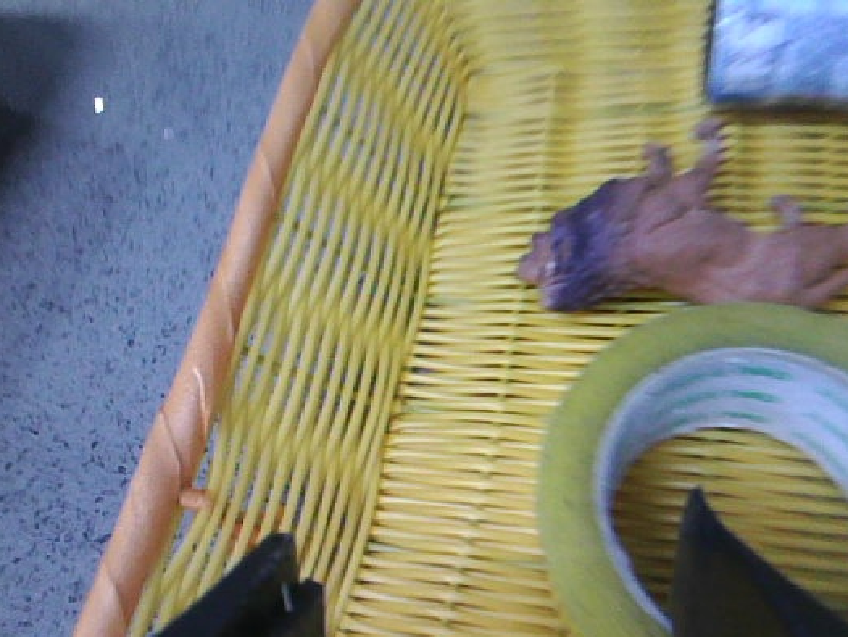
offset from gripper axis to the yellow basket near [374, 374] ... left: 0.039 metres, then down: 0.026 metres
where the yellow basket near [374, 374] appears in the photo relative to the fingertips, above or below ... above
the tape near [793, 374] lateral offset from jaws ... right: 0.083 metres
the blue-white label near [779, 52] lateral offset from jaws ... right: 0.096 metres
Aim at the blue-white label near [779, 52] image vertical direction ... up
